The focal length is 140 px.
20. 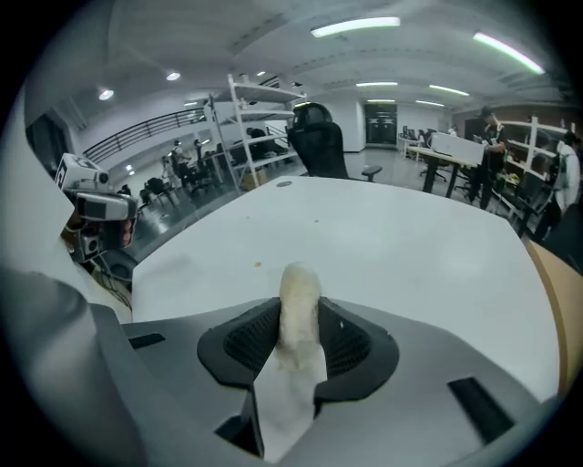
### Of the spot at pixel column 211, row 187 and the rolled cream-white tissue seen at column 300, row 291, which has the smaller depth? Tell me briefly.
the rolled cream-white tissue seen at column 300, row 291

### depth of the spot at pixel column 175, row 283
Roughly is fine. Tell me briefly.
Somewhere near 18 cm.

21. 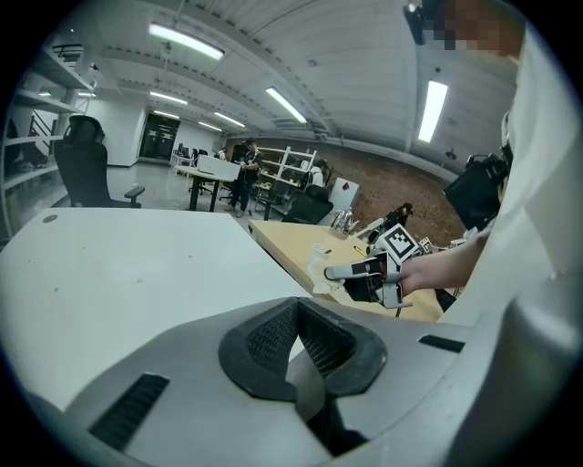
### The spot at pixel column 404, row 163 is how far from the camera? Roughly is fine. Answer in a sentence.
Its depth is about 261 cm.

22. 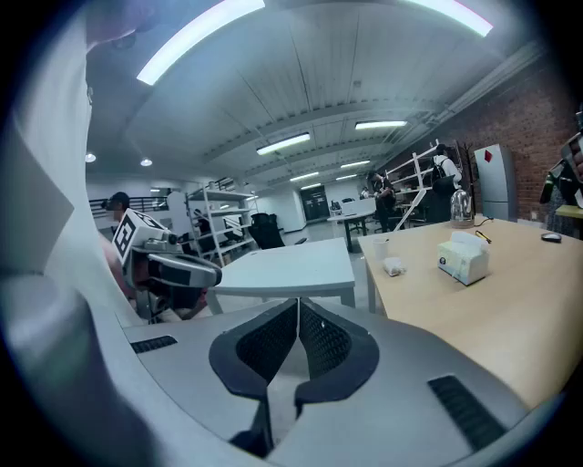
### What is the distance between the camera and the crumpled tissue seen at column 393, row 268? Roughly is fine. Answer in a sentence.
The depth is 36 cm.

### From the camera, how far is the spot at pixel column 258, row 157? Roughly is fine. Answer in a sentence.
Its depth is about 372 cm.

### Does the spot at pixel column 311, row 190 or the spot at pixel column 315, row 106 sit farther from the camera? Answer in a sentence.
The farther one is the spot at pixel column 311, row 190.

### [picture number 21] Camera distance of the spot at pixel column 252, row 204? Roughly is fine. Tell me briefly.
Close to 352 cm.

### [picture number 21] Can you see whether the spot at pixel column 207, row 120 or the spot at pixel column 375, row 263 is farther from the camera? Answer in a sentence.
That's the spot at pixel column 207, row 120.

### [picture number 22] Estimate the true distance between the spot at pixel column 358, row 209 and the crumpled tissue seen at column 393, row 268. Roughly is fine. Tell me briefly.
About 236 cm, straight-line.

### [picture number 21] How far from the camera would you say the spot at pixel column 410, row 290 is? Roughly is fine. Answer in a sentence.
It's 21 cm away.

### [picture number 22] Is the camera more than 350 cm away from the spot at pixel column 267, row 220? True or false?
False.

